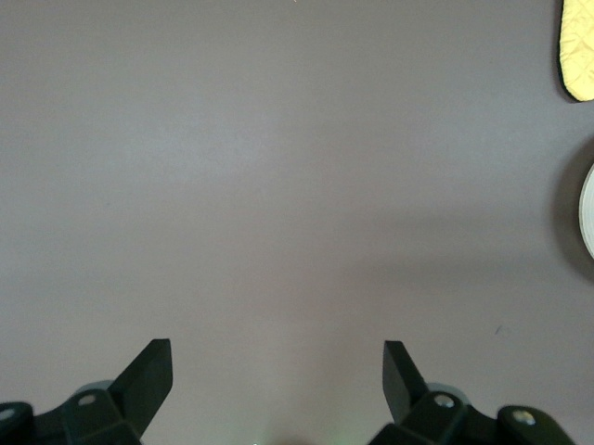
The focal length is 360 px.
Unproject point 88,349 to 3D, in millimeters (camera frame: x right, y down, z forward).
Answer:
(-418, 243, 705)

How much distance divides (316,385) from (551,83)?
0.676 metres

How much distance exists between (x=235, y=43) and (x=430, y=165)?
0.396 metres

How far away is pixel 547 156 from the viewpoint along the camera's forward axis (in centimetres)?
61.3

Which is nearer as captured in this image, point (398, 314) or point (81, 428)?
point (81, 428)

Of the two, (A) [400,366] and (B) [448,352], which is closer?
(A) [400,366]

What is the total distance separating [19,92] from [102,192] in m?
0.226

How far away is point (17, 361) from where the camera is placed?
0.715 m

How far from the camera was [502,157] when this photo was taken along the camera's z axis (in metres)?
0.616

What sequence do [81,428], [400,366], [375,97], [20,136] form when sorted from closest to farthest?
[81,428] < [400,366] < [375,97] < [20,136]

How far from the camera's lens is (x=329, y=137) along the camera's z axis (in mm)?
624

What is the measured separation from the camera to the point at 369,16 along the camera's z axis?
594 mm

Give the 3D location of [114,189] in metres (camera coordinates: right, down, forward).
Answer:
(-0.340, -0.068, 0.657)

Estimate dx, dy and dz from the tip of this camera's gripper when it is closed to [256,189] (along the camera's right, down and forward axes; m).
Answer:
(-0.067, -0.128, 0.479)

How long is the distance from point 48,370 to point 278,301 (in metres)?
0.490

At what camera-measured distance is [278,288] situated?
66.8 cm

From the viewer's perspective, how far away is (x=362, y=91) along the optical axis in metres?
0.611

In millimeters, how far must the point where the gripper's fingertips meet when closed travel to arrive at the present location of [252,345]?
554

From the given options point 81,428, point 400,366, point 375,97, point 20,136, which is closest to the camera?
point 81,428

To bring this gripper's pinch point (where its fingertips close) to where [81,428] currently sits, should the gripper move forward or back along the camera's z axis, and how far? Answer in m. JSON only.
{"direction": "back", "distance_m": 0.072}

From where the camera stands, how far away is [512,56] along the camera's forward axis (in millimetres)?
593

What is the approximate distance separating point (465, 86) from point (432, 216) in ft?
0.740

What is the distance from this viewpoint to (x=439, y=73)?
602 mm

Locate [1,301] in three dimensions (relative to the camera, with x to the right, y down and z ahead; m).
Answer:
(-0.585, 0.148, 0.699)

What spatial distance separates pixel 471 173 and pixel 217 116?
45.5 centimetres

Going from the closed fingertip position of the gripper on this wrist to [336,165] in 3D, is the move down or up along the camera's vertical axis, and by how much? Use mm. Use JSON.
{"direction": "up", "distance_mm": 169}

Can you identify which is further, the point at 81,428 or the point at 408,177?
the point at 408,177
